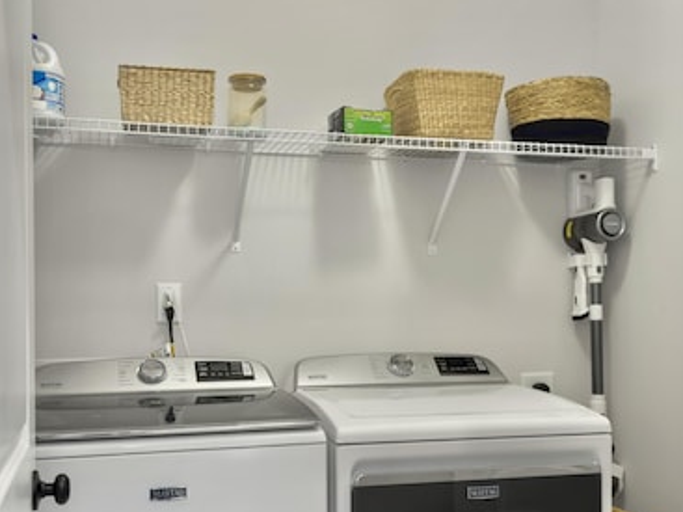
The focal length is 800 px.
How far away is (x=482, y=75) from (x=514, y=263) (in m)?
0.66

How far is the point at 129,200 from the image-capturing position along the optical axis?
230cm

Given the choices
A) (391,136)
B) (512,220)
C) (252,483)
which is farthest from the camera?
(512,220)

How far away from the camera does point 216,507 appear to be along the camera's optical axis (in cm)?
165

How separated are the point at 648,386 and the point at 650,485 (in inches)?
11.9

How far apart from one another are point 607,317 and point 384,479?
124cm

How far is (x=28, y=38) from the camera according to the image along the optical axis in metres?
1.34

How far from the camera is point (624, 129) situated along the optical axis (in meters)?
2.60

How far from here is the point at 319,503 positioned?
1.72 m

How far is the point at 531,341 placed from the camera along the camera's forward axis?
263 cm

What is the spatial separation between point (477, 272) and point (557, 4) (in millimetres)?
952

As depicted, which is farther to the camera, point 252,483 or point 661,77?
point 661,77

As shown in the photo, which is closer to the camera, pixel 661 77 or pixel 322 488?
pixel 322 488

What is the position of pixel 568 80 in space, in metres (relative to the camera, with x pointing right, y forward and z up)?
(0.67, 2.39, 0.51)

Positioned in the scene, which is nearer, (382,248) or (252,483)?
(252,483)

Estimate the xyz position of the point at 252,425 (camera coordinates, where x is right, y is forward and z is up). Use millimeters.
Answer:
(-194, 1701, -367)

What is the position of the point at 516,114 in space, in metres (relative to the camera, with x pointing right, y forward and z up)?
(0.54, 2.50, 0.43)

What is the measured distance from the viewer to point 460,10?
2.65 meters

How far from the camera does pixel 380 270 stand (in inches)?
98.7

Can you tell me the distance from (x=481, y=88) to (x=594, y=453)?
1.04 metres

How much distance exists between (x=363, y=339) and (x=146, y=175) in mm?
816

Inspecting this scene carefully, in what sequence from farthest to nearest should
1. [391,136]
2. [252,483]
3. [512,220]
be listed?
[512,220] → [391,136] → [252,483]

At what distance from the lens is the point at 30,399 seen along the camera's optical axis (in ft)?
4.37
